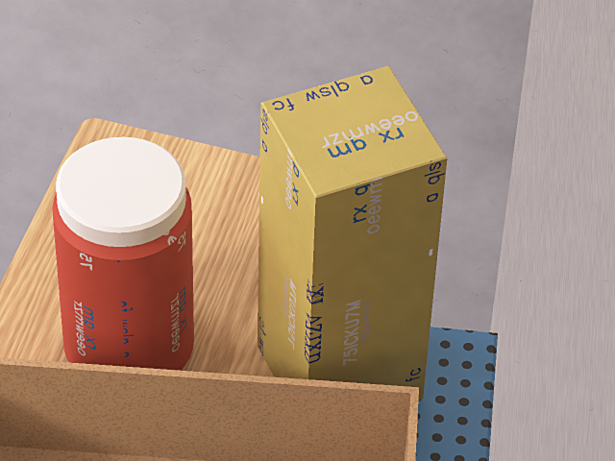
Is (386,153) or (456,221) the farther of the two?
(456,221)

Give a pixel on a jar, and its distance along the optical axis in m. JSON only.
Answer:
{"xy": [125, 255], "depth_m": 1.226}

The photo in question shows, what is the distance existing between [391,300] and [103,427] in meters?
0.17

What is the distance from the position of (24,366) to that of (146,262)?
0.08m

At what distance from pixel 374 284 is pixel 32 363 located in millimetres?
181

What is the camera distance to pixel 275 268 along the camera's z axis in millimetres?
1257

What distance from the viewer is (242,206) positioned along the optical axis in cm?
140.9

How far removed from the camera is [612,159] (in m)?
2.72

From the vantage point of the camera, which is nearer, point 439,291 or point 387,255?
point 387,255

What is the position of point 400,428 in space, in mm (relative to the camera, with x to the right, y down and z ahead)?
(48, 103, 1250)

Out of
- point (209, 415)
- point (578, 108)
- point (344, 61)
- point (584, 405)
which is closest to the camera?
point (209, 415)

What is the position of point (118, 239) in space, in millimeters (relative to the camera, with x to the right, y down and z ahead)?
(-96, 5, 1218)

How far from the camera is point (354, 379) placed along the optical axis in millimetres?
1277

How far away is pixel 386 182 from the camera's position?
1.17 m

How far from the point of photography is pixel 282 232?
4.015 feet

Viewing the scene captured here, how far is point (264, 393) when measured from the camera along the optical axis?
4.054 ft

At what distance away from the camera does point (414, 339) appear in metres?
1.27

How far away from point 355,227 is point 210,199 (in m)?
0.24
